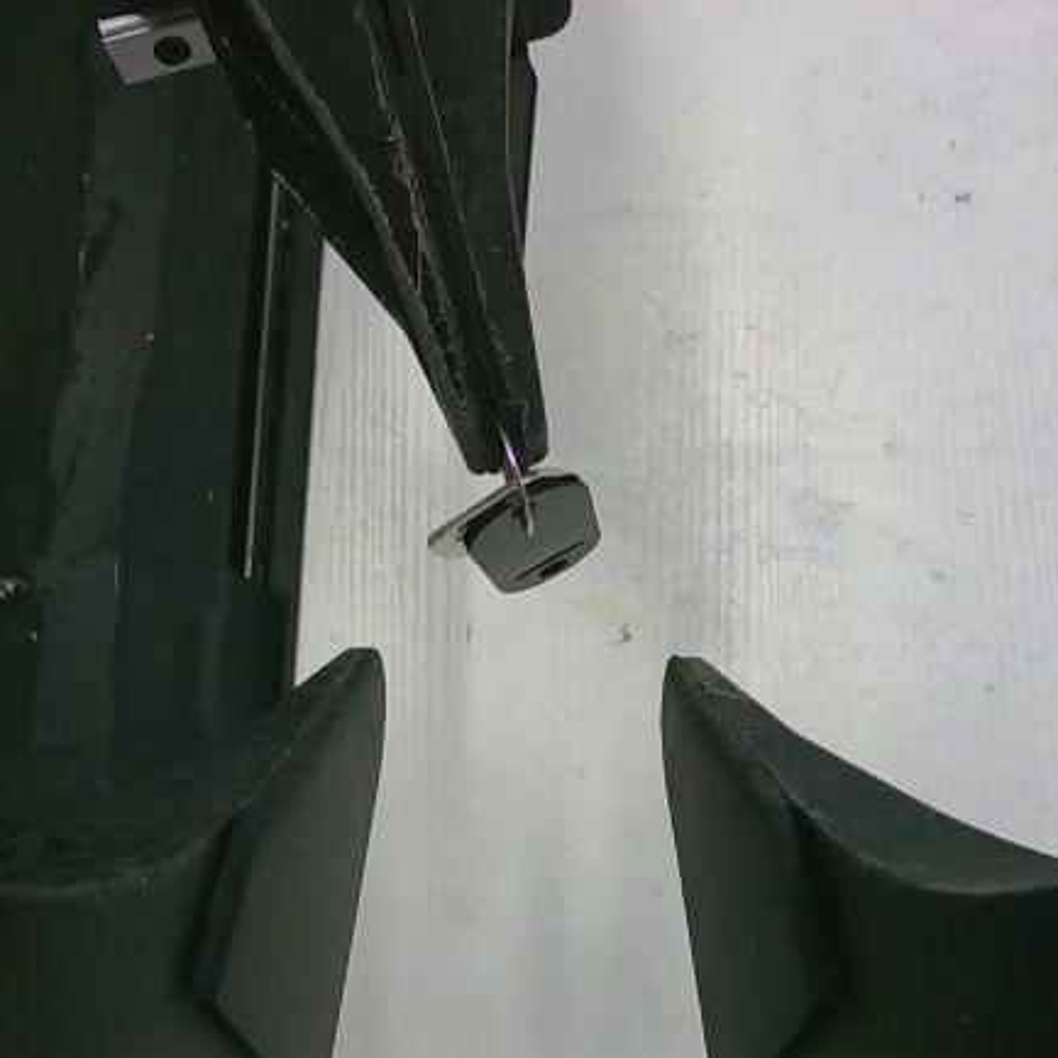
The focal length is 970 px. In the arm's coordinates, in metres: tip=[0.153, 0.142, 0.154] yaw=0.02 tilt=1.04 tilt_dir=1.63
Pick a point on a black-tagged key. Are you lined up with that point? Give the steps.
Black-tagged key: at (514, 553)
Spot straight below the gripper: (559, 706)
Gap right in the picture ≈ -0.002 m
Gap up in the picture ≈ 0.021 m
Picture right, in the arm's axes = (cos(yaw), sin(yaw)) = (cos(0.02), sin(0.02)) = (1.000, 0.020)
Picture up, in the arm's axes = (-sin(yaw), cos(yaw)) = (-0.020, 1.000)
Move = gap right × picture right + gap up × picture up = -0.002 × (1.000, 0.020) + 0.021 × (-0.020, 1.000) = (-0.002, 0.021) m
Goal = tip + move = (0.153, 0.142) + (-0.002, 0.021) = (0.151, 0.163) m
Length of the move = √((-0.002)² + 0.021²) = 0.021 m
Lined up (within 0.02 m)? 0.021 ≥ 0.02, so no
